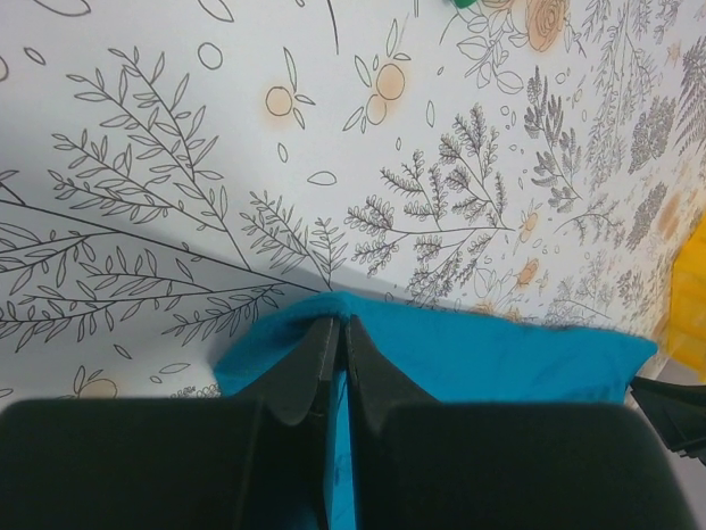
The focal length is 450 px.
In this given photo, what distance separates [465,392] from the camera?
26.5 cm

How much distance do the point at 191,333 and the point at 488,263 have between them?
0.520 ft

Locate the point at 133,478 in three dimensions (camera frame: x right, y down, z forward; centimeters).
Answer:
(-1.5, 1.4, 2.9)

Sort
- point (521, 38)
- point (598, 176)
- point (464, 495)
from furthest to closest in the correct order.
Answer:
point (598, 176)
point (521, 38)
point (464, 495)

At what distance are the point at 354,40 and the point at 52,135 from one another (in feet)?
0.28

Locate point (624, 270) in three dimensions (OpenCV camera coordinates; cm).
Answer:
(24.2, 0.5, 39.8)

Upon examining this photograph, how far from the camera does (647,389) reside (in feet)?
1.92

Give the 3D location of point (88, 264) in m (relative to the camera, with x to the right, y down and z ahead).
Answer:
(-0.066, 0.000, 0.109)

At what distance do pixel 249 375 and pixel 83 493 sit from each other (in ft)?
0.41

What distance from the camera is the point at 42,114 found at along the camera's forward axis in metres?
0.09

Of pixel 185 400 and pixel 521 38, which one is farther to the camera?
pixel 521 38

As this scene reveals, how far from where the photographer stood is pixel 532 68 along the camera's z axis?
19.2cm

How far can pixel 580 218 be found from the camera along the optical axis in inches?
11.45

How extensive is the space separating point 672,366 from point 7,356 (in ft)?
3.13

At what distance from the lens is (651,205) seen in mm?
372

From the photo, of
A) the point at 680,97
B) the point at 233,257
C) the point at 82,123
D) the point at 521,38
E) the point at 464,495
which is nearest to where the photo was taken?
the point at 464,495

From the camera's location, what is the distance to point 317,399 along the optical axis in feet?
0.26

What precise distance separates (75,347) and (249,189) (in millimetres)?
63

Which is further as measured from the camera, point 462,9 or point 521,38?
point 521,38

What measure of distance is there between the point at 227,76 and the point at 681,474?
0.96 m

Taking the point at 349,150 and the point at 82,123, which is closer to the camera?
the point at 82,123

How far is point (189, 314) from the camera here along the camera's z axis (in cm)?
13.4

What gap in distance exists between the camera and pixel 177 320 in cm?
13.2
